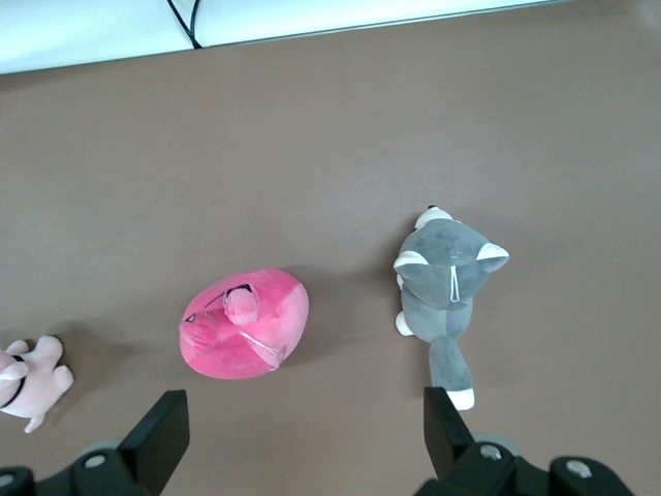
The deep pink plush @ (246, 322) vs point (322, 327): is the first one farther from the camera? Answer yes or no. no
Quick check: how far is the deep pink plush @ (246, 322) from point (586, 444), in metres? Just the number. 0.582
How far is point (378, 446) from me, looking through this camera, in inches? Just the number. 25.5
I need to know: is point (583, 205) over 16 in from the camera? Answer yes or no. yes
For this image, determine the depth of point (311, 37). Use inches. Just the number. 24.7
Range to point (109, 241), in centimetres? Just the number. 64.8
